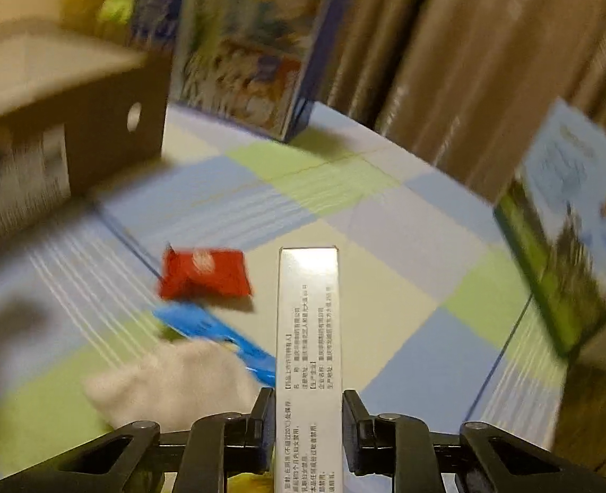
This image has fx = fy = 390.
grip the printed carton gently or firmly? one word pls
Gently
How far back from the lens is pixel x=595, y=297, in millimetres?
304mm
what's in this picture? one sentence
A gripper's black jaws are around a slim white printed box above a pastel checked tablecloth, with a red packet, a blue item, a beige cloth-like item, a cardboard box and some colorful printed items around it.
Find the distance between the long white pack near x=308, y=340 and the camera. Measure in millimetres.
136mm
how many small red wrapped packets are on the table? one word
One
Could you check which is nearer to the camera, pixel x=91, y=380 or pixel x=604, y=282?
pixel x=91, y=380
